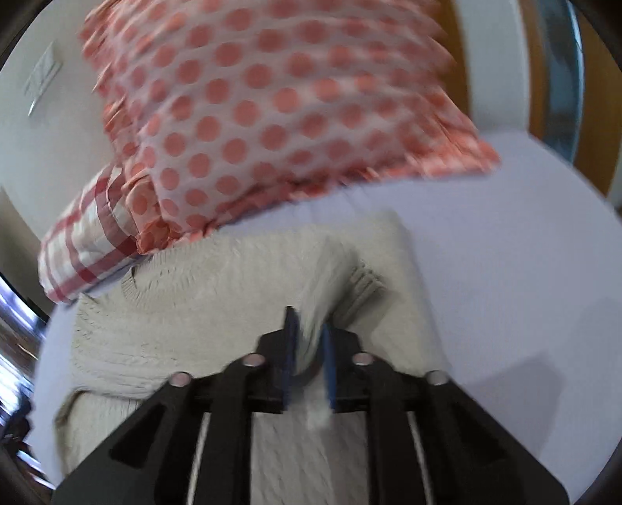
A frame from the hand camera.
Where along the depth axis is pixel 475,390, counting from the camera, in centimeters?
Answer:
About 10.6cm.
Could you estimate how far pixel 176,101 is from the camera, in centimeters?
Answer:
About 19.4cm.
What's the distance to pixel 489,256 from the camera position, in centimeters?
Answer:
About 16.3cm.
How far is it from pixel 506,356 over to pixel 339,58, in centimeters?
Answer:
About 29.6cm.
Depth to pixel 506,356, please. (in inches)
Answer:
About 4.3in.
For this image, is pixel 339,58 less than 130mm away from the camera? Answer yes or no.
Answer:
No.
